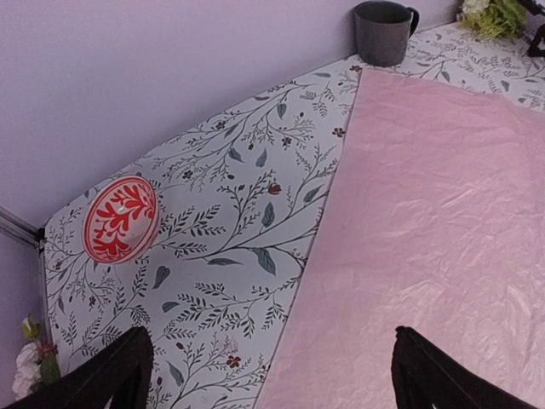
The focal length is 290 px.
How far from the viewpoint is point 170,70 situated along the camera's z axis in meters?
0.358

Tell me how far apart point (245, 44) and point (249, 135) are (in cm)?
13.5

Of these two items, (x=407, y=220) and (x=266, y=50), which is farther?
(x=266, y=50)

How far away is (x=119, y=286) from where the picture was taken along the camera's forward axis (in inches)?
12.96

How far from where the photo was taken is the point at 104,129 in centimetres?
37.4

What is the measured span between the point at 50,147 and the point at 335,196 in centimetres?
41.1

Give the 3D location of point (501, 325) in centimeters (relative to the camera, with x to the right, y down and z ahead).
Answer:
(24.0, 13.0, 21.5)

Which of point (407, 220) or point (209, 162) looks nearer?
point (407, 220)

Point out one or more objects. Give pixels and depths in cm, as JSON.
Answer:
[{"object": "red-and-white patterned disc", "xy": [119, 220], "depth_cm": 35.3}]

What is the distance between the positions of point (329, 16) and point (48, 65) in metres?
0.408

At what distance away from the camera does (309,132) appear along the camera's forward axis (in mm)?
381

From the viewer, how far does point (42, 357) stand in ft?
0.932

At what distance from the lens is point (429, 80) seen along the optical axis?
388mm

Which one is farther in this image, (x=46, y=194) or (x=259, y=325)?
(x=46, y=194)

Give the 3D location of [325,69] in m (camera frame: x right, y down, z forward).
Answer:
(0.092, -0.216, 0.440)

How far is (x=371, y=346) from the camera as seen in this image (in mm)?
244

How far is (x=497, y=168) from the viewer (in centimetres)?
29.6

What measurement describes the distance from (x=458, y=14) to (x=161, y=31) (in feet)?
2.005
